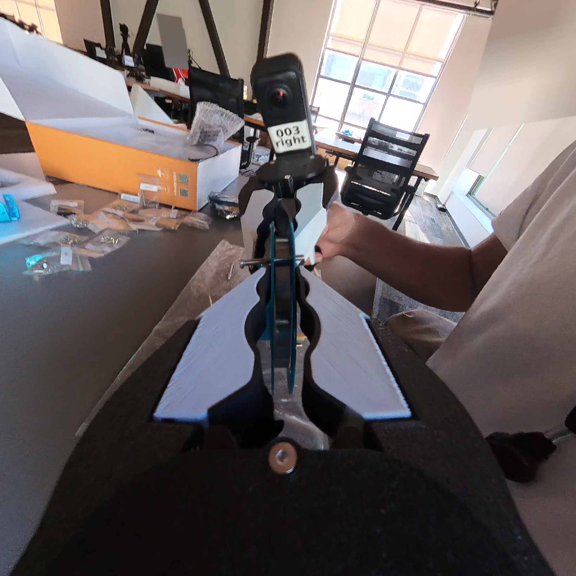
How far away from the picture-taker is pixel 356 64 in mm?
4968

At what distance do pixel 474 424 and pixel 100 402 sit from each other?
23.5cm

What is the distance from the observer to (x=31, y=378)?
0.194 m

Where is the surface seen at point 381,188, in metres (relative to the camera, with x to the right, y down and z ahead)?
(0.810, -0.864, 2.239)

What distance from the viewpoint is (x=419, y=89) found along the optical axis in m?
4.820

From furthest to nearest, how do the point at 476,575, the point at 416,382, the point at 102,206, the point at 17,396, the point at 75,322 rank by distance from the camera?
the point at 102,206 > the point at 75,322 > the point at 17,396 > the point at 416,382 > the point at 476,575

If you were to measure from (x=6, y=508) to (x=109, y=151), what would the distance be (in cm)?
49.1

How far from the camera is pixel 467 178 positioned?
4.416 m

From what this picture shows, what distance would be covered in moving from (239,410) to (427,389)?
0.051 meters

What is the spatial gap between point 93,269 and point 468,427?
372 millimetres

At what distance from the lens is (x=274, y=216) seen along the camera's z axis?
243mm

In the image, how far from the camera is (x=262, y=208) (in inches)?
8.99

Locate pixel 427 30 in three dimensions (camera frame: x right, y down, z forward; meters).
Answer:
(2.376, -4.377, 4.437)

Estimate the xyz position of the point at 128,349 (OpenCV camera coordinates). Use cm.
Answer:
(-14.5, 5.6, 23.3)

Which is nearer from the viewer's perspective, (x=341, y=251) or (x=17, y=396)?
(x=17, y=396)

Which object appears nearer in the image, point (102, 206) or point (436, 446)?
point (436, 446)

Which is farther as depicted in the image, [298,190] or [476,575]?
[298,190]

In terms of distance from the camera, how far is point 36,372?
0.198 meters

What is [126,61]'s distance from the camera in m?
4.133

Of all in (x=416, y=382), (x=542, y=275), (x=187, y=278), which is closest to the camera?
(x=416, y=382)

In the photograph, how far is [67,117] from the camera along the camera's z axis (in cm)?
50.7

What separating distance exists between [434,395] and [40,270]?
15.02 inches

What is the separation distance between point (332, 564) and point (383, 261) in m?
0.340
